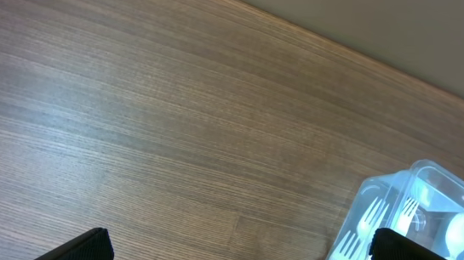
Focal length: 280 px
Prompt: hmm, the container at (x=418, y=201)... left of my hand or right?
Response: To bring the tool in line with the container at (x=418, y=201), nudge it right.

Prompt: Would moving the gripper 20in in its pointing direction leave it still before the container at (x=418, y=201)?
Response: no

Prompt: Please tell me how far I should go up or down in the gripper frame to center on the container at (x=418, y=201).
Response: The gripper's vertical error to the container at (x=418, y=201), expressed in its own frame, is 6.7in down.

